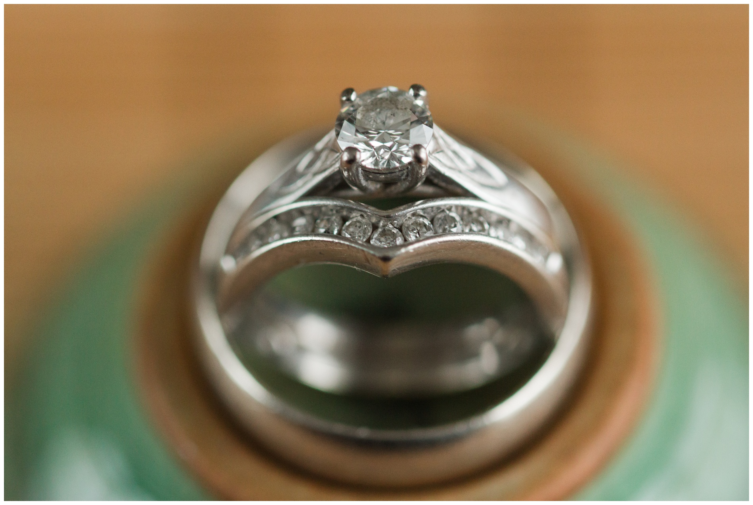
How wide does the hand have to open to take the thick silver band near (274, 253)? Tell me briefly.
Best guess: 2.2 centimeters.
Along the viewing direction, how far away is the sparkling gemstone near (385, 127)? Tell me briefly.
Maybe 5.4 centimeters.
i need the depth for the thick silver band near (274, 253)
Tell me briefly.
5.6 centimeters, roughly.
